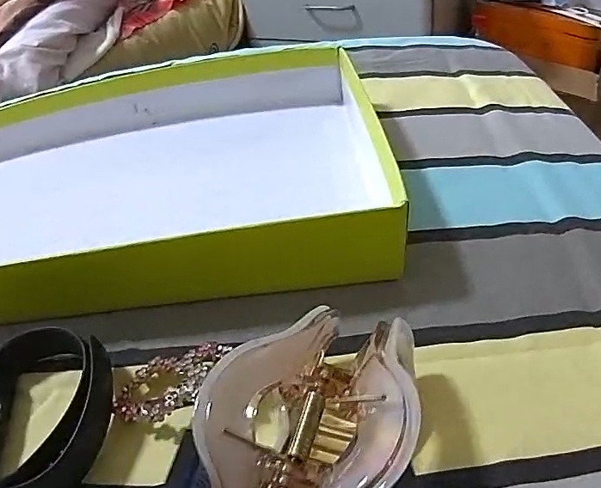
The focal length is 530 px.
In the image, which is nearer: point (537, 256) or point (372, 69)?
point (537, 256)

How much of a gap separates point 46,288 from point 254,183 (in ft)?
0.343

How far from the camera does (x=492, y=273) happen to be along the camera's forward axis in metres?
0.188

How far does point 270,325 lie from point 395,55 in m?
0.245

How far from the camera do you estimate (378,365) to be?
11.6 cm

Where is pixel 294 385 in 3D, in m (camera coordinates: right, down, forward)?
(-0.001, 0.032, 0.117)

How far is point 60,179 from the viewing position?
263 millimetres

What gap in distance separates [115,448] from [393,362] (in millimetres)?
91

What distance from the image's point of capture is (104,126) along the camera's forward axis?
0.294m

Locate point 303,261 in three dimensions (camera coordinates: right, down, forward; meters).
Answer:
(0.001, 0.006, 0.182)

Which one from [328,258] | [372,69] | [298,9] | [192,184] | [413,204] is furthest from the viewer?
[298,9]

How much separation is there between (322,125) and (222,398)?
19.5 centimetres

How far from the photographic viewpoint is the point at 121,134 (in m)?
0.293

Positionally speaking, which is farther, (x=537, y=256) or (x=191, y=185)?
(x=191, y=185)

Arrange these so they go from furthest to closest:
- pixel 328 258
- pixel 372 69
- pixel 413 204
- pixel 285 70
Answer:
pixel 372 69
pixel 285 70
pixel 413 204
pixel 328 258

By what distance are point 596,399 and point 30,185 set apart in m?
0.282

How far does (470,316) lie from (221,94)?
0.191m

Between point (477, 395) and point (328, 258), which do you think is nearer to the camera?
point (477, 395)

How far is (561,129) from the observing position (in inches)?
10.41

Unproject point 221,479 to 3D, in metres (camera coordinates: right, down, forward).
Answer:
(-0.016, 0.047, 0.097)

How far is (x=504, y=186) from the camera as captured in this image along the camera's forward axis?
22.7cm

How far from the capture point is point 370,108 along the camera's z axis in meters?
0.221

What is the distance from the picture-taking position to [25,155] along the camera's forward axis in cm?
29.0
